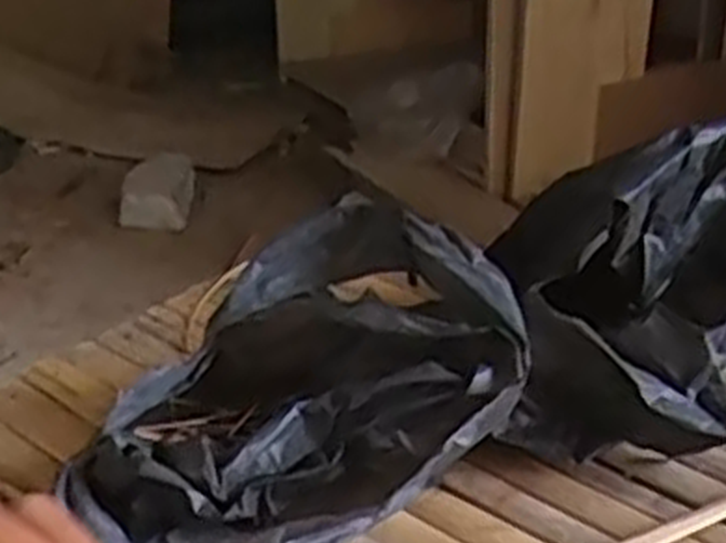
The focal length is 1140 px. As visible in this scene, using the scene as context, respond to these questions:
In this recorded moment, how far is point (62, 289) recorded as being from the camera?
1.727 meters

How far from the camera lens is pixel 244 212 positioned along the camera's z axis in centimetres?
194.4

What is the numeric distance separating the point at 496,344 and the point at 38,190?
173.6 centimetres

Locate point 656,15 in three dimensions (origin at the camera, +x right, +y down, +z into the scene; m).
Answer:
(0.499, -0.436, 1.951)

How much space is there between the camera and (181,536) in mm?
470

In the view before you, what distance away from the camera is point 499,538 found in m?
0.512

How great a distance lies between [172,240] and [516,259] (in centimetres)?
131.4

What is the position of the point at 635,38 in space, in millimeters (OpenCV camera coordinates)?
(460, -394, 1931)

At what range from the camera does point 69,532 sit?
0.349 meters

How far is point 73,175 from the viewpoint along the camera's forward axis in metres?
2.124

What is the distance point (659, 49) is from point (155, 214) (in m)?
0.916

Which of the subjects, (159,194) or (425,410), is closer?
(425,410)

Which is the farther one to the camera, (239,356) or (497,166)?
(497,166)

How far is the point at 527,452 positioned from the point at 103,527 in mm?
204

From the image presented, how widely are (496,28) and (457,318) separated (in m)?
1.440

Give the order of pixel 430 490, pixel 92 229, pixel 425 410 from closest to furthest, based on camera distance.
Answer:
pixel 425 410 → pixel 430 490 → pixel 92 229

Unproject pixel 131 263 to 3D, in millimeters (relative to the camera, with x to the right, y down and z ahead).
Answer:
(-363, -13, 1806)

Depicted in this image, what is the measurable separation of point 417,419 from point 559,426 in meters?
0.085

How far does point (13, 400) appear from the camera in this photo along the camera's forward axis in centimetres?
63.6

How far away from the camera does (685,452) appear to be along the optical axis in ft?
1.738

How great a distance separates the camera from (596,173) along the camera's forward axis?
567mm

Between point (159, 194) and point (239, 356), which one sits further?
point (159, 194)

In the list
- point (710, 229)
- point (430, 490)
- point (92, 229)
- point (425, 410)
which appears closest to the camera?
point (425, 410)
